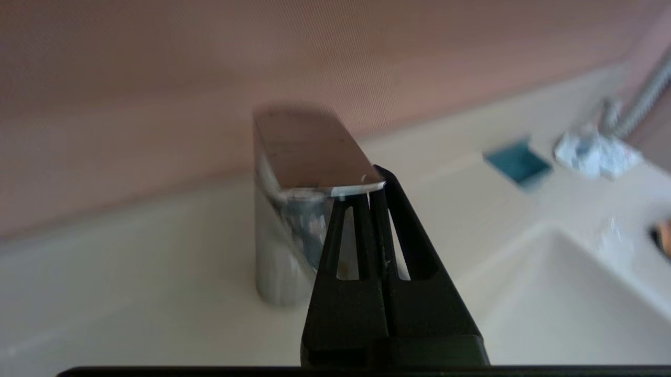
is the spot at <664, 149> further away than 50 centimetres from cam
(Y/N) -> Y
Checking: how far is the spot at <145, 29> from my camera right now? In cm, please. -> 18.1 centimetres
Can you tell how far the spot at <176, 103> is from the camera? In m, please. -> 0.214 metres
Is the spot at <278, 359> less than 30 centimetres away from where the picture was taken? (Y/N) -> Y
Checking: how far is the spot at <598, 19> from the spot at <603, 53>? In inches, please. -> 3.8 inches
